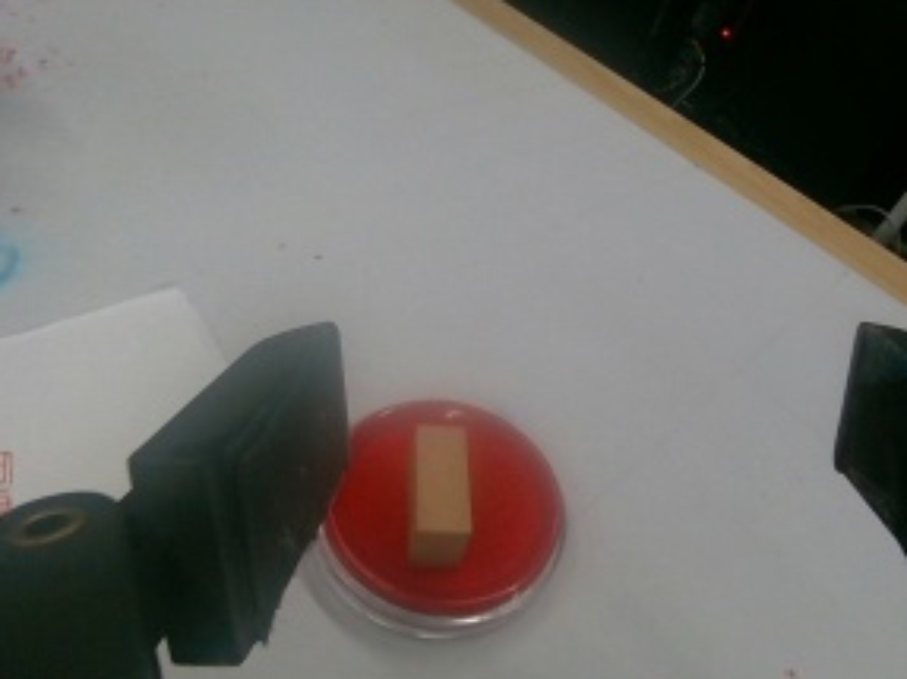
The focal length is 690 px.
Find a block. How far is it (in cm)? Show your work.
Position in the image: (440, 494)
Endpoints: (440, 424), (440, 566)
Size in pixels = 566 − 424 = 142 px
True size ≈ 4.0 cm
Distance from the camera = focal length × true size ÷ size in pixels = 690 × 4.0 ÷ 142 = 19.4 cm
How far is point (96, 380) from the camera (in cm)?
22.6
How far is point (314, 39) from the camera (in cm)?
43.7
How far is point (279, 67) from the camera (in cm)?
40.0
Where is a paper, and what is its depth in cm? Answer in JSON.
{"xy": [45, 393], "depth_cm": 21.8}
